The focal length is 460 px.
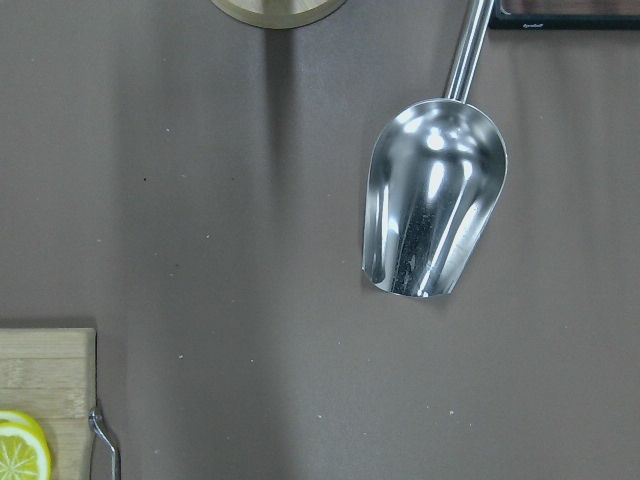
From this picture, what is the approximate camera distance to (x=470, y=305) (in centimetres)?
37.0

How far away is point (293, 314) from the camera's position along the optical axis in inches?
14.47

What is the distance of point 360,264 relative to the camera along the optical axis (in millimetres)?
370

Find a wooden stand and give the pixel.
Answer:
(275, 9)

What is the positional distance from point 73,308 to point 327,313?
20.1cm

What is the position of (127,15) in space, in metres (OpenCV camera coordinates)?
(-0.158, -0.182, 0.377)

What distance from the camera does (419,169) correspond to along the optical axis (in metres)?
0.345

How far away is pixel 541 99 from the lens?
0.378 metres

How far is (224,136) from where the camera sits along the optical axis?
374mm

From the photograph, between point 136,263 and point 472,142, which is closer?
point 472,142

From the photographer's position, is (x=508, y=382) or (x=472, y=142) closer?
(x=472, y=142)

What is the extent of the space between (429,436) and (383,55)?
0.308 metres

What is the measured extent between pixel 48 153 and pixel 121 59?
9.6cm

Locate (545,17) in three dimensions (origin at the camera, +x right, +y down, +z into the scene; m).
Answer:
(0.185, -0.183, 0.381)

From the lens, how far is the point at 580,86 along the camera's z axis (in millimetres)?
379

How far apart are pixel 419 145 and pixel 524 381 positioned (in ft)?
0.671

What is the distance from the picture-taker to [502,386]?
0.367 meters

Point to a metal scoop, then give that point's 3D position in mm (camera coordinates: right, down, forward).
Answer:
[436,199], at (86, -29, 345)
